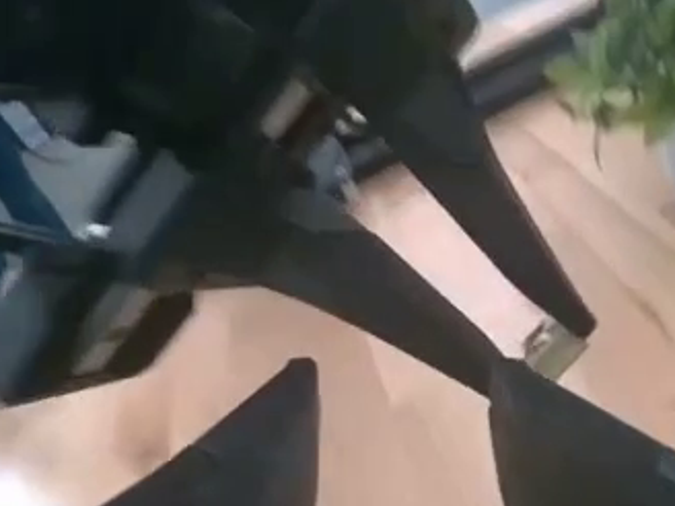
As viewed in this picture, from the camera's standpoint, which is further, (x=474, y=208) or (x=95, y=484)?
(x=95, y=484)

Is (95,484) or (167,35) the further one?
(95,484)

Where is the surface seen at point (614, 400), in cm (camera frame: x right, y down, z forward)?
(13.1, 6.9, 30.8)

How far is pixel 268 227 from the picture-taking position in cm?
13.5

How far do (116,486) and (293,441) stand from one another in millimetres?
383

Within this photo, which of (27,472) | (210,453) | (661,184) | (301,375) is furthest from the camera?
(27,472)

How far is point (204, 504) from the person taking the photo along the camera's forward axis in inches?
2.37

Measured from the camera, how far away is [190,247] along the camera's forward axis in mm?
135

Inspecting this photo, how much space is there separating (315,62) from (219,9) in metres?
0.023

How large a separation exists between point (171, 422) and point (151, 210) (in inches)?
13.09

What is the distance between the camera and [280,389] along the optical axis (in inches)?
3.54

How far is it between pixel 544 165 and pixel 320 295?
37.7 cm

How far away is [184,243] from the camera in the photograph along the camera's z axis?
13.4 centimetres

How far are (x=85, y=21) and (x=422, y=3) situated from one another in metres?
0.064

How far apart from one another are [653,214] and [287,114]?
12.44 inches

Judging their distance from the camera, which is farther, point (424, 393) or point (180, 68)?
point (424, 393)

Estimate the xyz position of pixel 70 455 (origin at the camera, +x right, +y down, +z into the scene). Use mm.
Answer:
(-184, 140, 456)

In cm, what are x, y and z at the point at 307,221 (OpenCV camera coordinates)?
(-0.6, -0.6, 13.8)

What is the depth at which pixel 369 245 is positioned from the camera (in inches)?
5.58

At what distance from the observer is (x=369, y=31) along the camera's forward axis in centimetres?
12.2

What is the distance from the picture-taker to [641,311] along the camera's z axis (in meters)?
0.339

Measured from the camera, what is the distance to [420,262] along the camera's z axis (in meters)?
0.452

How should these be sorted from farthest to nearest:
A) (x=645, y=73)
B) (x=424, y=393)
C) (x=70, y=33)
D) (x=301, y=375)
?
(x=424, y=393)
(x=645, y=73)
(x=70, y=33)
(x=301, y=375)
